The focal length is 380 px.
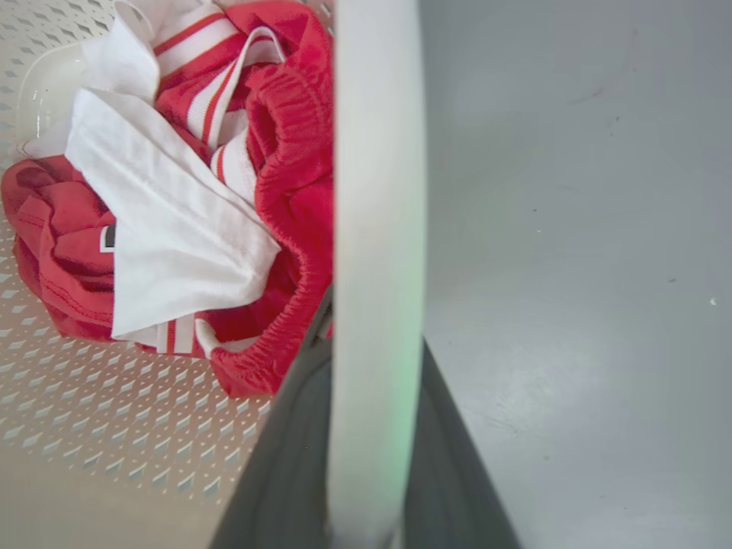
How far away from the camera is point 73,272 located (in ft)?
0.648

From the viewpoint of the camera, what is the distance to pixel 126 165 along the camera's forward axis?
6.42 inches

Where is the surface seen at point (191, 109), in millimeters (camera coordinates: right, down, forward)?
(-86, -81, 181)

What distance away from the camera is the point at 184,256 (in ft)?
0.558

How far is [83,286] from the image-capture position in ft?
0.632

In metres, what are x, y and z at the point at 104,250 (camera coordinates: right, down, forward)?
(-0.136, -0.013, 0.191)

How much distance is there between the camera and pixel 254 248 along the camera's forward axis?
16.7 cm

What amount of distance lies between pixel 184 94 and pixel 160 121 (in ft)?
0.077

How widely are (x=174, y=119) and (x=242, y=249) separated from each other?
79 mm

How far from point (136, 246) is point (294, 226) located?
0.262ft

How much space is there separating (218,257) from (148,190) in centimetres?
4.2

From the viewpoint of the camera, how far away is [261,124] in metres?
0.151

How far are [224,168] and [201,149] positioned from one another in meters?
0.024

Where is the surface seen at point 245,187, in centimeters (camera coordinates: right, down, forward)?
(-5.3, -3.9, 16.5)

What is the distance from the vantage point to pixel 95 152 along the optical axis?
0.538 feet

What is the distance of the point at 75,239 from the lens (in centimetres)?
19.8

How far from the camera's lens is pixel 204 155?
0.582 feet
